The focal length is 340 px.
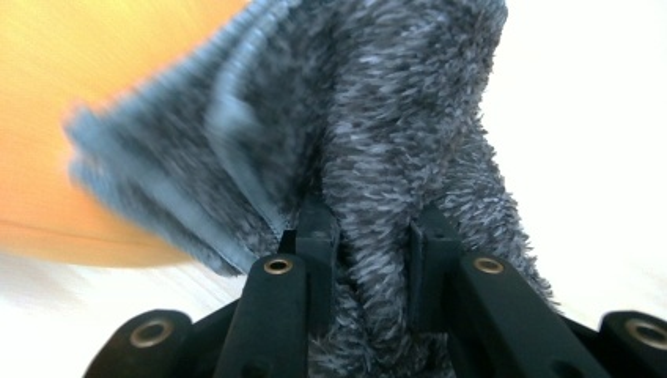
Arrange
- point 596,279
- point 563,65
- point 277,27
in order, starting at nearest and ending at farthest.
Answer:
point 277,27 → point 596,279 → point 563,65

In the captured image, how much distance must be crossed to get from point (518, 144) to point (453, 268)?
0.133 m

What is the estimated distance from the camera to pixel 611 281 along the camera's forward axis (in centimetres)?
16.1

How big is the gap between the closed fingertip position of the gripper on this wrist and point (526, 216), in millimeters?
103

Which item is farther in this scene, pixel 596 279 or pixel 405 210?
pixel 596 279

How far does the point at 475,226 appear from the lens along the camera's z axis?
9.7cm

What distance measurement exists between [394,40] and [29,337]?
19.2cm

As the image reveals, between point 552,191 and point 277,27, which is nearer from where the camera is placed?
point 277,27

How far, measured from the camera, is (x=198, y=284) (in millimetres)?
157

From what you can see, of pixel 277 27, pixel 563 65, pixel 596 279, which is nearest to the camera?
pixel 277 27

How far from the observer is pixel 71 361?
0.148 metres

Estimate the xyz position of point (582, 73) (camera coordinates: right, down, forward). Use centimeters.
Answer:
(13.9, -6.4, 18.9)

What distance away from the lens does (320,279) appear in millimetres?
74

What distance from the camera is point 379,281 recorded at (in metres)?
0.080

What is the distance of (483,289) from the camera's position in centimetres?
6.2

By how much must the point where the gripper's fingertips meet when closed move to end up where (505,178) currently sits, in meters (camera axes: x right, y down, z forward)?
(0.079, -0.012, 0.060)

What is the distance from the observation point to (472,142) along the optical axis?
4.19 inches

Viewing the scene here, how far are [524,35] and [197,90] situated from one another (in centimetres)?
19.3

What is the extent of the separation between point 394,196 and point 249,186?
37 mm

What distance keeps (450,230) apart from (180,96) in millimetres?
70

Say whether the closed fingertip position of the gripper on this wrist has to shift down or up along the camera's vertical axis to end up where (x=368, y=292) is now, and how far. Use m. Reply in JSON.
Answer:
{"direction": "down", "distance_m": 0.018}

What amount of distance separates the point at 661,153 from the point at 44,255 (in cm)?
30.9

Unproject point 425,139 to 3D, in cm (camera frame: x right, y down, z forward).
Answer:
(2.3, -1.2, 8.4)

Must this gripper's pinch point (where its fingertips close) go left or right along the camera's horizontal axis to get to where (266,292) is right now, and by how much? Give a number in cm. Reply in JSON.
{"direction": "left", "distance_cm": 2.1}

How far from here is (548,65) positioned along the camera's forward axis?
7.47 inches

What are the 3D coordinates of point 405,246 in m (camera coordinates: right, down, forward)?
(0.017, 0.014, 0.083)

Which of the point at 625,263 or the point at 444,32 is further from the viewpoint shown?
the point at 625,263
